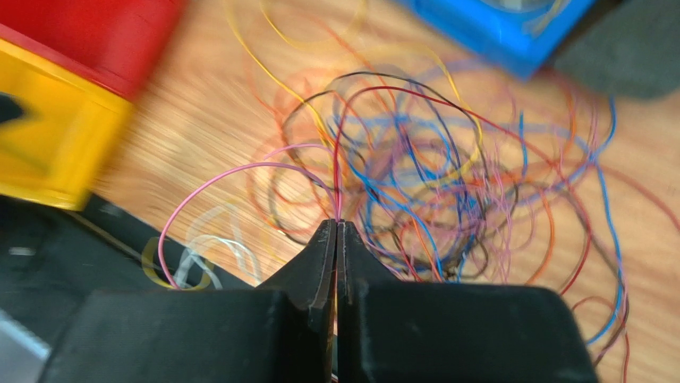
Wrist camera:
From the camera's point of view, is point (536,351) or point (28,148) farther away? point (28,148)
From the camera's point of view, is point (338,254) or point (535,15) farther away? point (535,15)
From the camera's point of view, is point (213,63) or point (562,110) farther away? point (213,63)
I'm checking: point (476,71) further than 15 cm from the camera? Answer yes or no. yes
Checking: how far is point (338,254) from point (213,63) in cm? 31.2 cm
